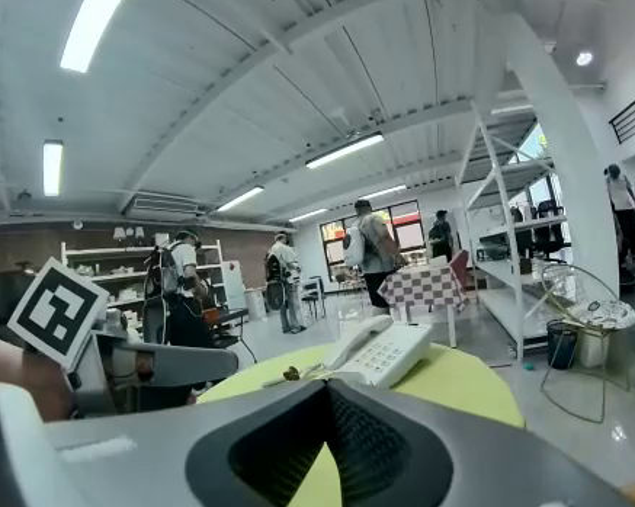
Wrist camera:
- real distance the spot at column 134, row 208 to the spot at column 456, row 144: 5.68m
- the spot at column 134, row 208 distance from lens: 3.11m
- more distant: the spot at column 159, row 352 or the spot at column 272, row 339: The spot at column 272, row 339
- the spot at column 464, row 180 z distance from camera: 2.53m
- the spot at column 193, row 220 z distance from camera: 4.35m
